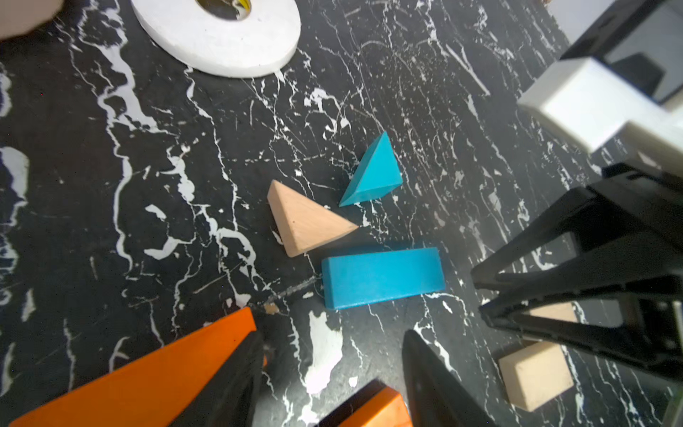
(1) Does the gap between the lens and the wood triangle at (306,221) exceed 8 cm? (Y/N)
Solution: Y
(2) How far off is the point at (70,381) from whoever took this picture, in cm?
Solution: 11 cm
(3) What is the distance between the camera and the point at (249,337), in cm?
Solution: 9 cm
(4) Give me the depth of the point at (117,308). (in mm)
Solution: 118 mm
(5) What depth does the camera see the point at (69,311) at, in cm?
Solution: 11 cm
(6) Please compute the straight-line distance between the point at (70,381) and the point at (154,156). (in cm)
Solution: 11 cm
